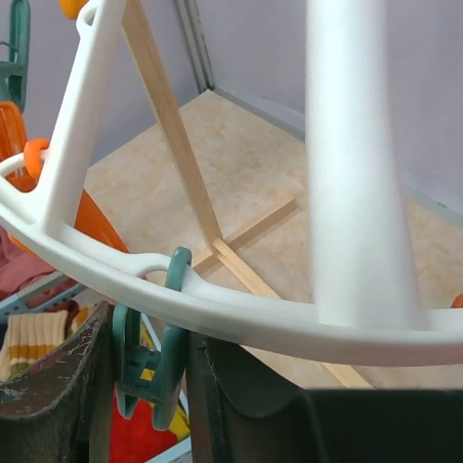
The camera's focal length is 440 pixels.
L/R offset to the teal clip at (138, 359):
4 millimetres to the left
the teal clip at (138, 359) depth (from camera):
125 millimetres
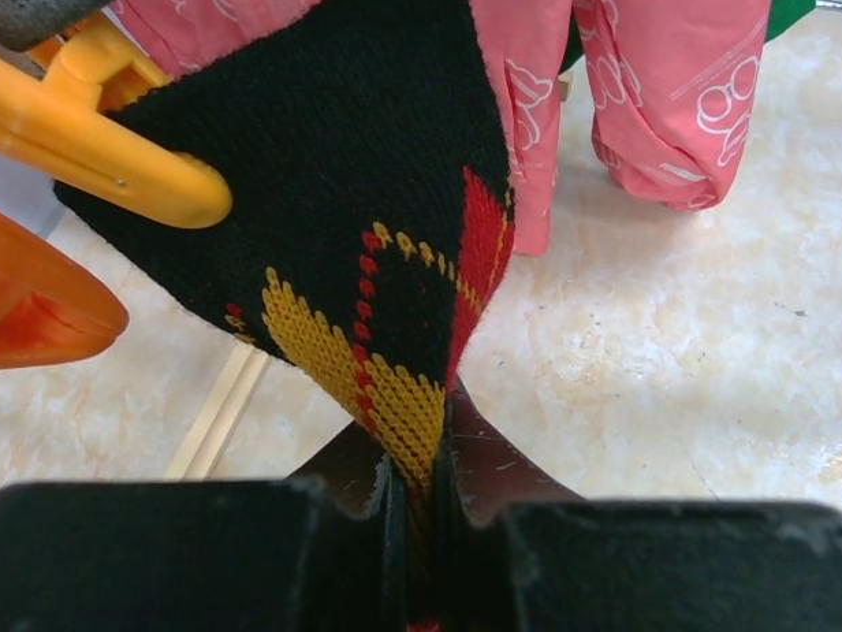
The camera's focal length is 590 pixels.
L/R offset to the argyle sock:
11 millimetres to the left
the argyle sock depth (from camera):
78 millimetres
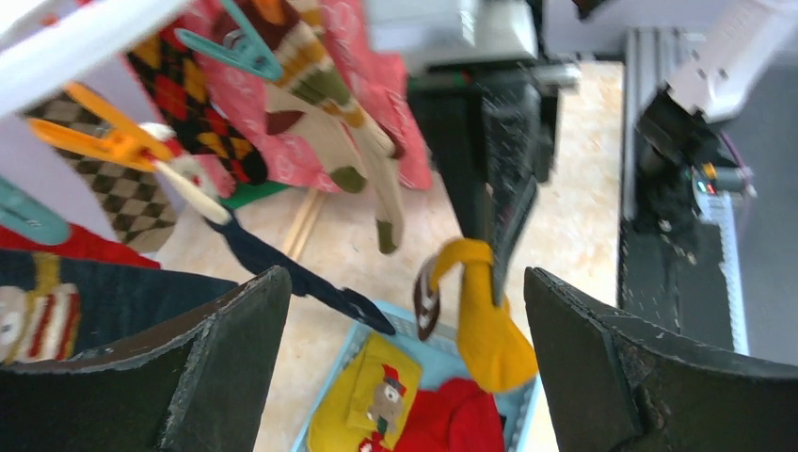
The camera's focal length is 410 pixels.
L/R offset to the teal clip at (28, 218):
171 millimetres to the left
the teal clip at (28, 218) depth (from camera):
182 millimetres
